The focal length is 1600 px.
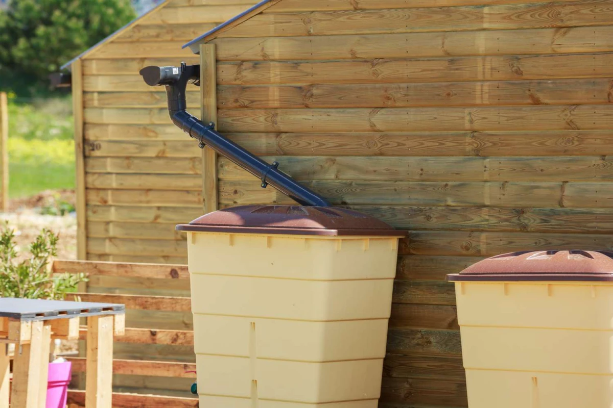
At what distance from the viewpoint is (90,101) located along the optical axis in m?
15.9

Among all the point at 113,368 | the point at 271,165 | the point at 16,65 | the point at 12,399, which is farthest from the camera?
the point at 16,65

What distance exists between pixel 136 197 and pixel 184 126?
5052 millimetres

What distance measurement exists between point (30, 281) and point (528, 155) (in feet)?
14.1

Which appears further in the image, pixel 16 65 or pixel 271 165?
pixel 16 65

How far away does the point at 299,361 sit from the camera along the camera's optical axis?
8922 millimetres

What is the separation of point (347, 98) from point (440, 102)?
0.66 meters

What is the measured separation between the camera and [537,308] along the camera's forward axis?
7.80 meters

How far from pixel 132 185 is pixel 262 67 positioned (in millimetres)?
5522

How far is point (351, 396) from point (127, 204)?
6.94 metres

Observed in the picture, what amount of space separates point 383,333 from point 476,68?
1695mm

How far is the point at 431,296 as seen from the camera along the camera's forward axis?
390 inches

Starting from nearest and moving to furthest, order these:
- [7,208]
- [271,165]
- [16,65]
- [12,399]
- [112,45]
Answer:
[12,399]
[271,165]
[112,45]
[7,208]
[16,65]

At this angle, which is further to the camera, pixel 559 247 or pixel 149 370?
pixel 149 370

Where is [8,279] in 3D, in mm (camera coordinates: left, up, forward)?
(2219, -562, 11945)

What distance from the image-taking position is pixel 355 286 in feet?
29.7

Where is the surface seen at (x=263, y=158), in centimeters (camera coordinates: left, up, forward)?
(28, 30, 1051)

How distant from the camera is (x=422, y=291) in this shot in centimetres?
993

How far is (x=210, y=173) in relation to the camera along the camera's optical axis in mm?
10742

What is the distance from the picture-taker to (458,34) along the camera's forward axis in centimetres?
970

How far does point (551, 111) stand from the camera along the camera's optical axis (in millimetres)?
9437

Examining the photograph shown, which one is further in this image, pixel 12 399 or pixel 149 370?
pixel 149 370

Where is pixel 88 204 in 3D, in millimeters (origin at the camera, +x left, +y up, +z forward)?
(2182, -3, 16047)
